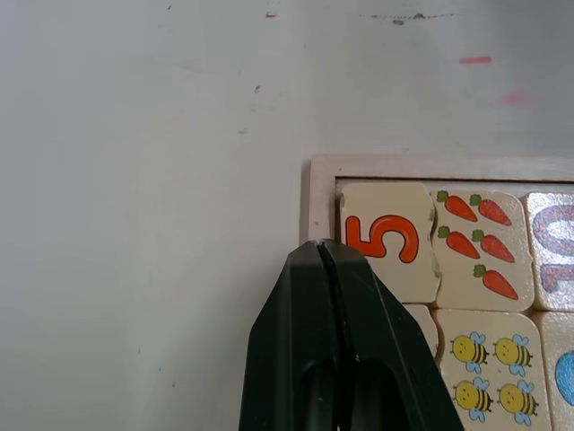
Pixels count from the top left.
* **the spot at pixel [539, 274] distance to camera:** 100 millimetres
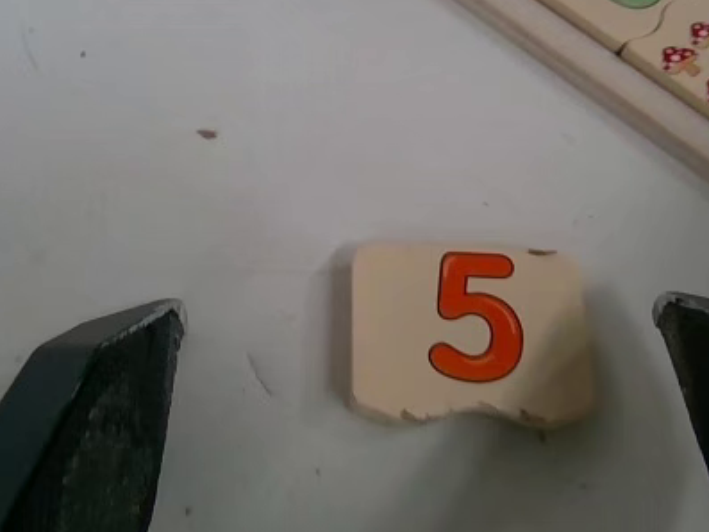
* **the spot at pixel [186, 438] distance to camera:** 97 millimetres
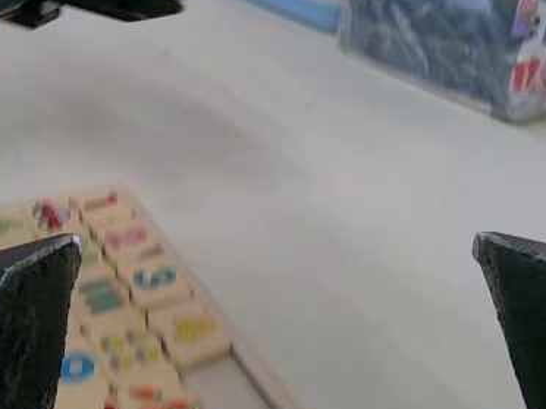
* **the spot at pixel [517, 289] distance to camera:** 91 millimetres
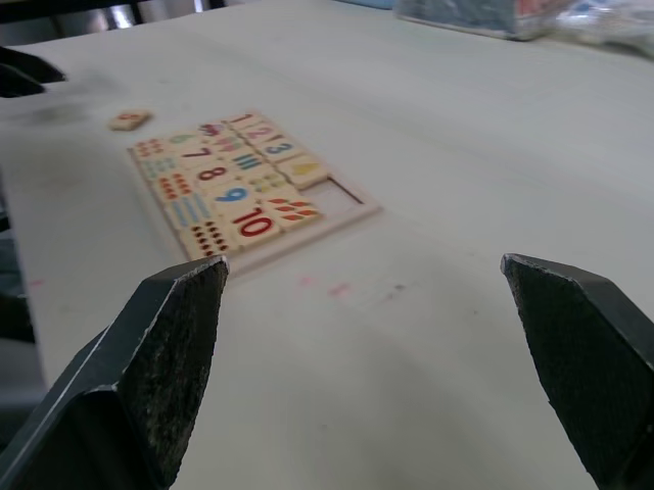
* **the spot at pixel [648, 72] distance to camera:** 408 millimetres
